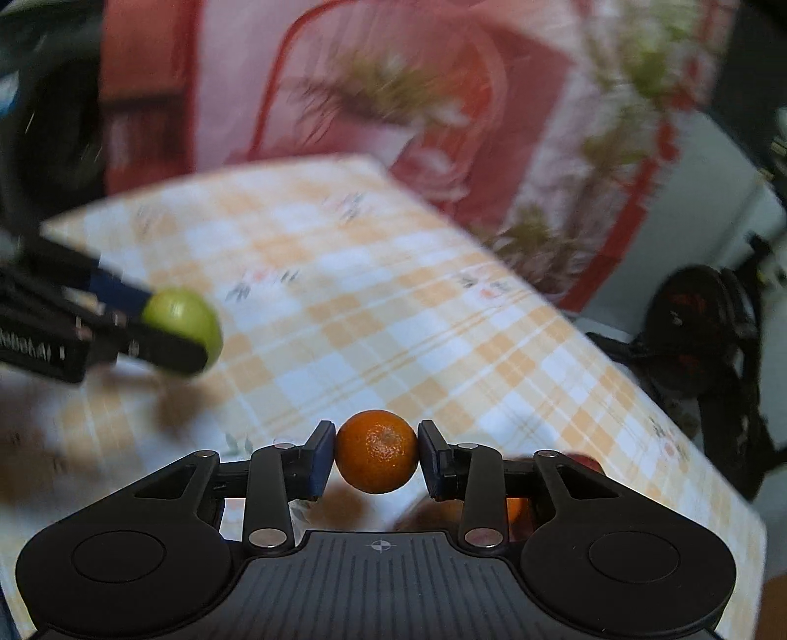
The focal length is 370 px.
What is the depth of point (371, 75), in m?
0.49
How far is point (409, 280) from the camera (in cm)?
35.6
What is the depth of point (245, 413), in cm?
22.1
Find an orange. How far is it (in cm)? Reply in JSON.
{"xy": [375, 452], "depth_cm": 12.9}
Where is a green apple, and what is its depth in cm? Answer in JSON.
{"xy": [181, 312], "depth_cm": 15.7}
